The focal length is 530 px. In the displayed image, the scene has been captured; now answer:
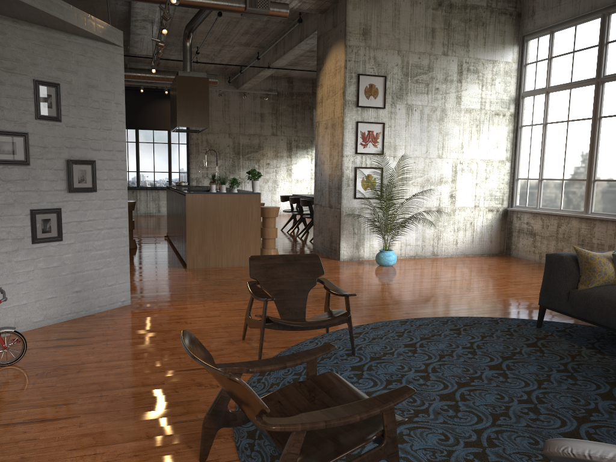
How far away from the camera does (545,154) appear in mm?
10032

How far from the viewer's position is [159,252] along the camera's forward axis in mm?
10482

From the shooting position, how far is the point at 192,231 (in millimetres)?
8737

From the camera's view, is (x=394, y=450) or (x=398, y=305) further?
(x=398, y=305)

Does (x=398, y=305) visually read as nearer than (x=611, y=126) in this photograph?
Yes

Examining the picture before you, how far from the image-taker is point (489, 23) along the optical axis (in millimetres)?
10234

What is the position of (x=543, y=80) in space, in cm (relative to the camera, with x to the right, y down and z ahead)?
(444, -315, 1004)

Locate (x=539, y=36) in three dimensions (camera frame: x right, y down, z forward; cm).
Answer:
(438, -401, 1009)

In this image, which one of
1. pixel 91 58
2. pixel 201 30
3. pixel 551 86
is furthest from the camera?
pixel 201 30

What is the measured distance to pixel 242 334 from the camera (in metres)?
5.28

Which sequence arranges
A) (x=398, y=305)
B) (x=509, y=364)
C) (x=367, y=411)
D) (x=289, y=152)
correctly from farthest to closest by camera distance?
(x=289, y=152)
(x=398, y=305)
(x=509, y=364)
(x=367, y=411)

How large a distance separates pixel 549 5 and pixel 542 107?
1.81 m

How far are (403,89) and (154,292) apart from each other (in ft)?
19.3

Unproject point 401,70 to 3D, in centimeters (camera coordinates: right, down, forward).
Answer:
(172, -326, 978)

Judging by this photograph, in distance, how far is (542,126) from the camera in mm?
10103

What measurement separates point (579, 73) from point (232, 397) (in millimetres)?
9272

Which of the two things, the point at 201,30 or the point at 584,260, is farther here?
the point at 201,30

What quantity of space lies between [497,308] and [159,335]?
399cm

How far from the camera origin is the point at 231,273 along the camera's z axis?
8473 mm

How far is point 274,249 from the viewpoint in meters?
9.99

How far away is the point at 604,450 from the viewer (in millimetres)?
1287

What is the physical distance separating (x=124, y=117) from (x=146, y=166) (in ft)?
45.0

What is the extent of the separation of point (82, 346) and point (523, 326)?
14.6 ft
